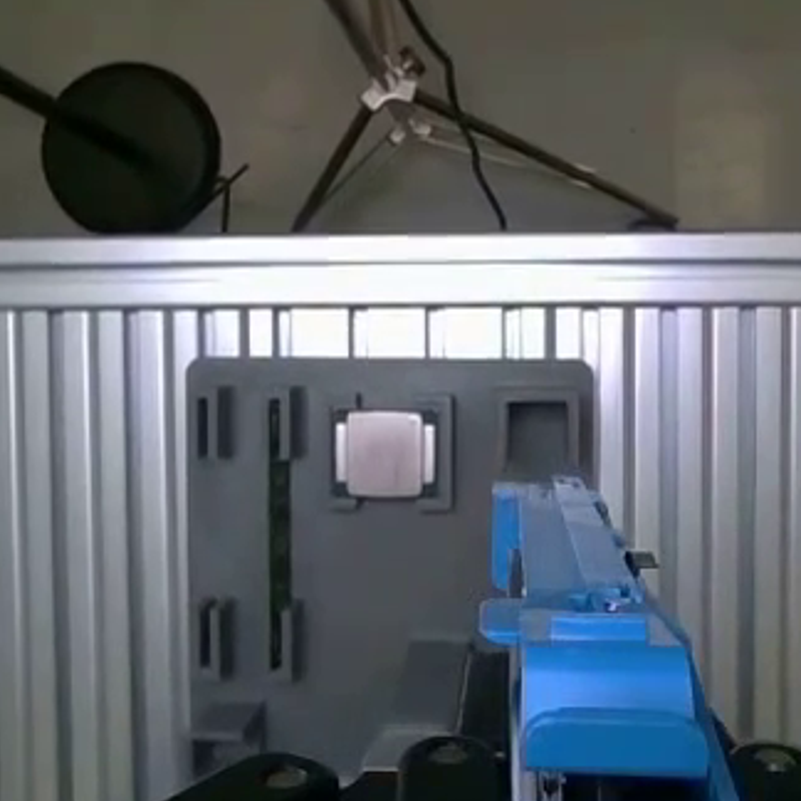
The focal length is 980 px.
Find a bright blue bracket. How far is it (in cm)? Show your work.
Position in the image: (611, 703)
Edges: (513, 733), (703, 702)
Apparent span = sqrt((703 - 513)**2 + (733 - 702)**2) = 193 px
Real span ~ 2.2 cm
Distance from the camera = focal length * real span / apparent span = 980 * 2.2 / 193 = 11.2 cm
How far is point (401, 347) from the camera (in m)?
0.498
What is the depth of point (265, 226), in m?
1.295
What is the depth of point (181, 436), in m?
0.499
